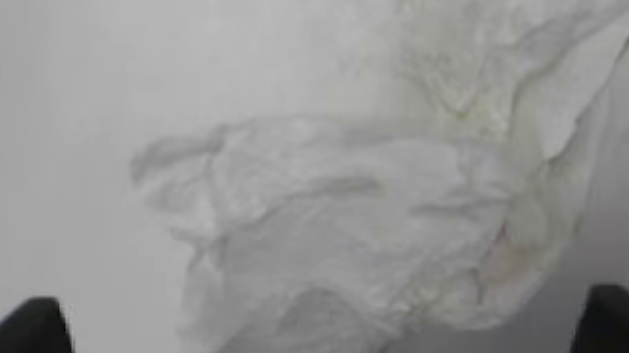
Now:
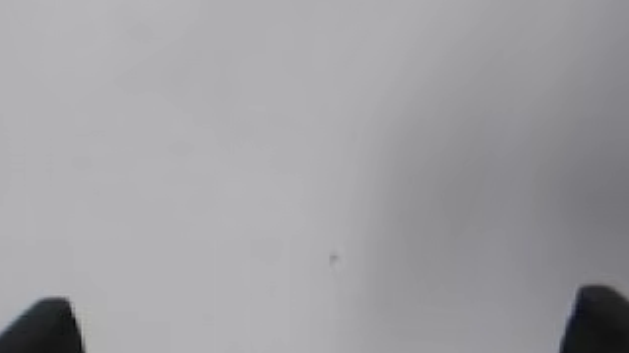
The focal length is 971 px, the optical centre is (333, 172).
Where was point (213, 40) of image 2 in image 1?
out of view
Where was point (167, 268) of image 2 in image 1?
out of view
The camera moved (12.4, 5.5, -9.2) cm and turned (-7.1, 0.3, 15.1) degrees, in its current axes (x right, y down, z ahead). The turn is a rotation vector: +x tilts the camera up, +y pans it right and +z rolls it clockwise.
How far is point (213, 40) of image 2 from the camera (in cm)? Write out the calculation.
Same point in image 1: out of view, so can't triangulate
Depth: about 28.8 cm
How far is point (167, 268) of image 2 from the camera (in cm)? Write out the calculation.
Same point in image 1: out of view, so can't triangulate
Depth: about 30.6 cm
